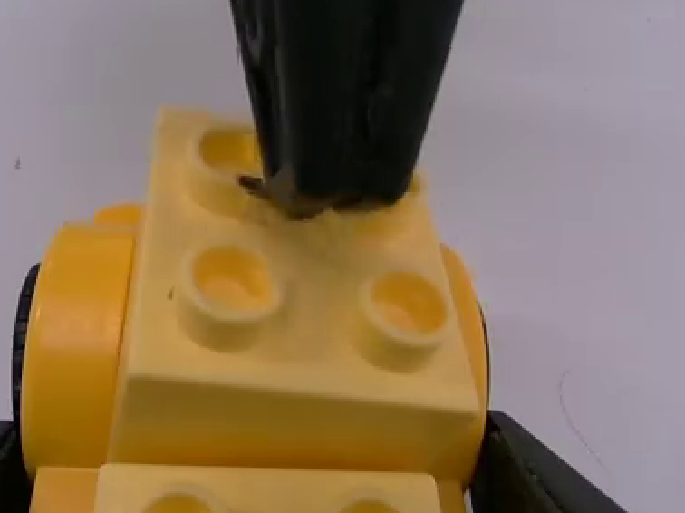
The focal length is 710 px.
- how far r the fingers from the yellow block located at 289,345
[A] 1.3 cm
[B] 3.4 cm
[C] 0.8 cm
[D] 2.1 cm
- B
